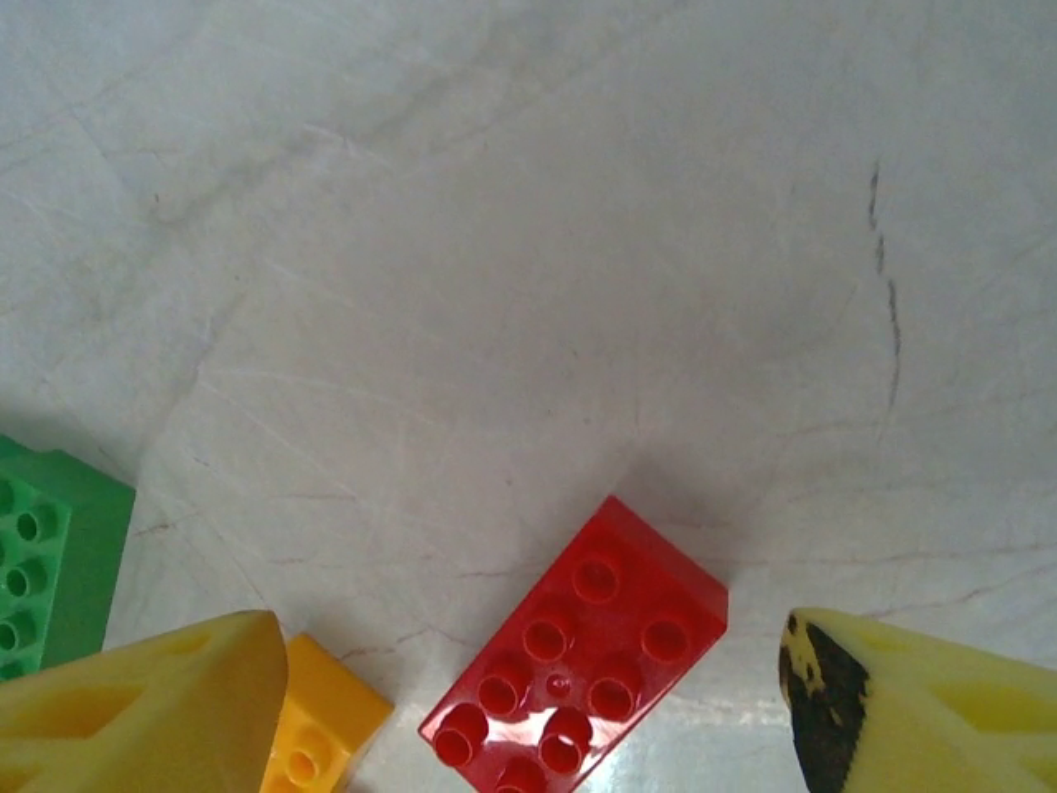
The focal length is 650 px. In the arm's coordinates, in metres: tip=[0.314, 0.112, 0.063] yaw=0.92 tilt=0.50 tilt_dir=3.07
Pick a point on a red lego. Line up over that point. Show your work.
Red lego: pixel (577, 663)
Going straight down, the gripper lands at: (574, 581)
Gap right in the picture ≈ -0.001 m
Gap up in the picture ≈ -0.017 m
Picture right, in the arm's axes = (cos(yaw), sin(yaw)) = (cos(0.92), sin(0.92)) = (0.606, 0.796)
Picture up, in the arm's axes = (-sin(yaw), cos(yaw)) = (-0.796, 0.606)
Move = gap right * picture right + gap up * picture up = -0.001 * (0.606, 0.796) + (-0.017) * (-0.796, 0.606) = (0.013, -0.011) m
New position = tip + move = (0.314, 0.112) + (0.013, -0.011) = (0.327, 0.101) m
Distance to move = sqrt(0.013^2 + (-0.011)^2) = 0.017 m
Already lined up (within 0.02 m)? 0.017 < 0.02, so yes
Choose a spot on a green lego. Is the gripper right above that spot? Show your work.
Green lego: pixel (50, 554)
Going straight down, the gripper lands at: (574, 581)
Gap right in the picture ≈ -0.139 m
Gap up in the picture ≈ -0.005 m, ignoring height (the point only appears above the landing spot because of the viewpoint)
Picture right, in the arm's axes = (cos(yaw), sin(yaw)) = (cos(0.92), sin(0.92)) = (0.606, 0.796)
Picture up, in the arm's axes = (-sin(yaw), cos(yaw)) = (-0.796, 0.606)
Move = gap right * picture right + gap up * picture up = -0.139 * (0.606, 0.796) + (-0.005) * (-0.796, 0.606) = (-0.080, -0.114) m
New position = tip + move = (0.314, 0.112) + (-0.080, -0.114) = (0.234, -0.002) m
Distance to move = sqrt((-0.080)^2 + (-0.114)^2) = 0.139 m
Lined up (within 0.02 m)? 0.139 >= 0.02, so no
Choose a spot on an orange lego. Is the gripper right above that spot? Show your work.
Orange lego: pixel (327, 727)
Going straight down, the gripper lands at: (574, 581)
Gap right in the picture ≈ -0.059 m
Gap up in the picture ≈ -0.040 m
Picture right, in the arm's axes = (cos(yaw), sin(yaw)) = (cos(0.92), sin(0.92)) = (0.606, 0.796)
Picture up, in the arm's axes = (-sin(yaw), cos(yaw)) = (-0.796, 0.606)
Move = gap right * picture right + gap up * picture up = -0.059 * (0.606, 0.796) + (-0.040) * (-0.796, 0.606) = (-0.004, -0.071) m
New position = tip + move = (0.314, 0.112) + (-0.004, -0.071) = (0.310, 0.041) m
Distance to move = sqrt((-0.004)^2 + (-0.071)^2) = 0.071 m
Lined up (within 0.02 m)? 0.071 >= 0.02, so no
